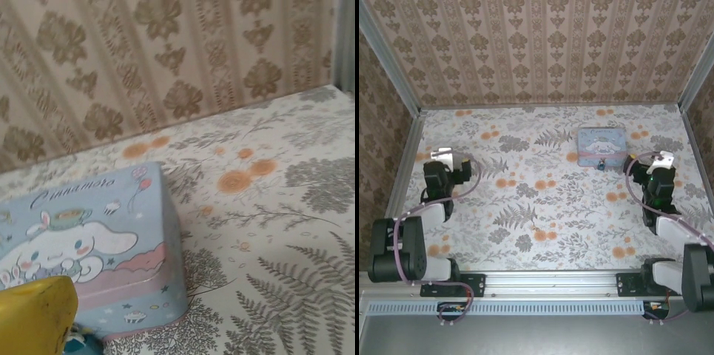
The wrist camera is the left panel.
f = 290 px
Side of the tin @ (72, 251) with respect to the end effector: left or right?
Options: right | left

left

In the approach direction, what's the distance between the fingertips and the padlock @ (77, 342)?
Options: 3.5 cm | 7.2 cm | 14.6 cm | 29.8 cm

7.2 cm

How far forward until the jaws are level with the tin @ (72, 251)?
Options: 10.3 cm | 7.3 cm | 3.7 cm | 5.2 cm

10.3 cm

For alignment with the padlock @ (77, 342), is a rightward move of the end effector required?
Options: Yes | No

No

